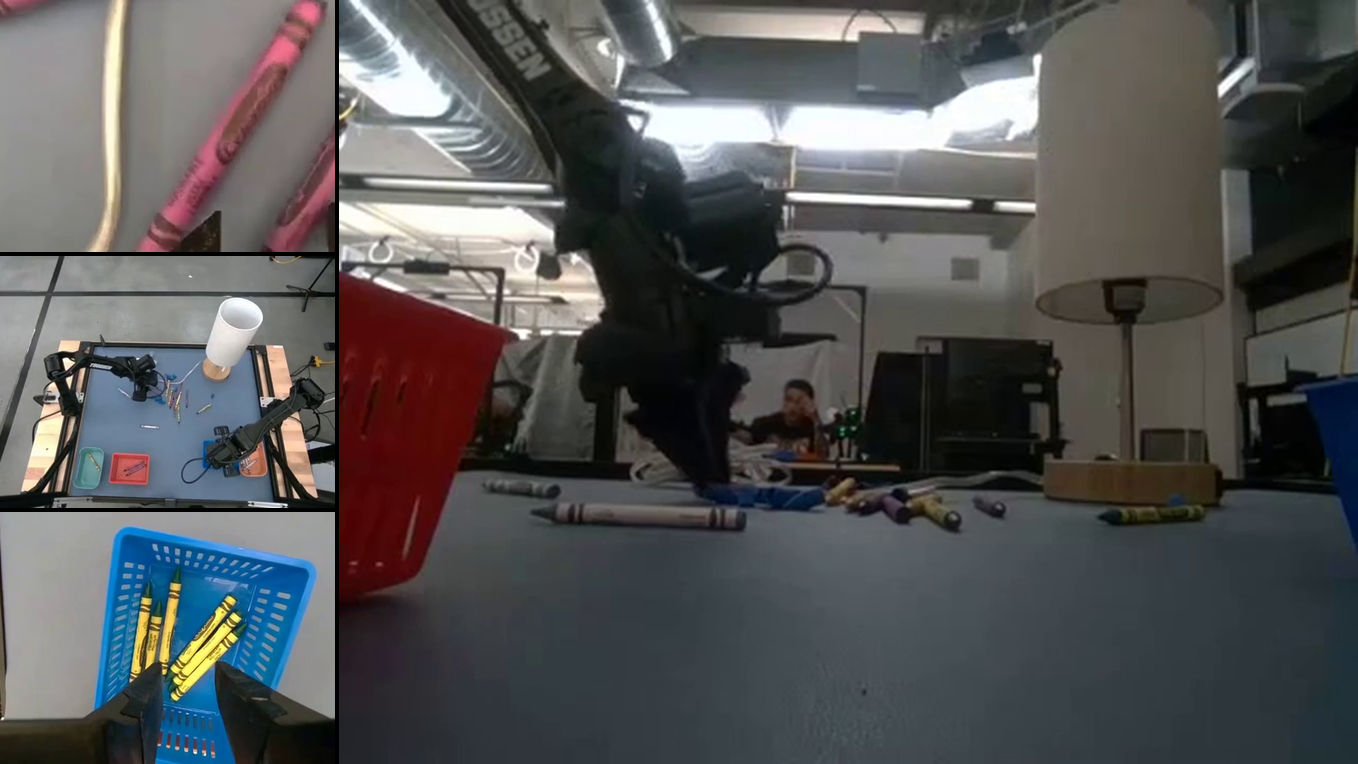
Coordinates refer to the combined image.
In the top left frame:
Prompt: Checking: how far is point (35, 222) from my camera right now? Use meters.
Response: 0.123 m.

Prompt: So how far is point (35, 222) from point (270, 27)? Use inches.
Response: 3.3 in.

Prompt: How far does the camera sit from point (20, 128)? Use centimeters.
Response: 12.8 cm.

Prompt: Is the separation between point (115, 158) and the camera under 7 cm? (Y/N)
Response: N.

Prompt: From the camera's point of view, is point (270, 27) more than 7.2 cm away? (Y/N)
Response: Y.

